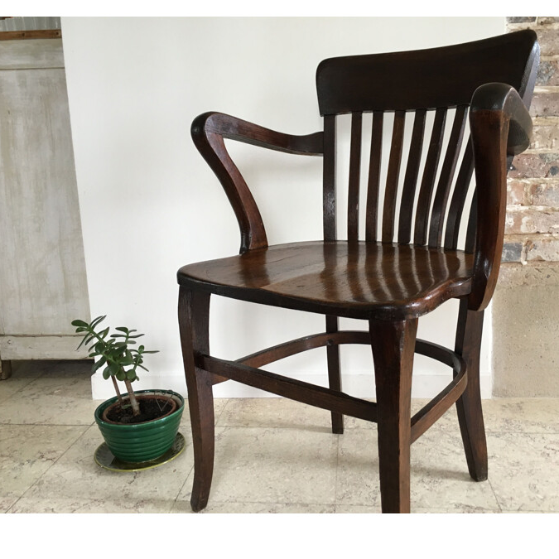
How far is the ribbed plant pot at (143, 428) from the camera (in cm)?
115.9
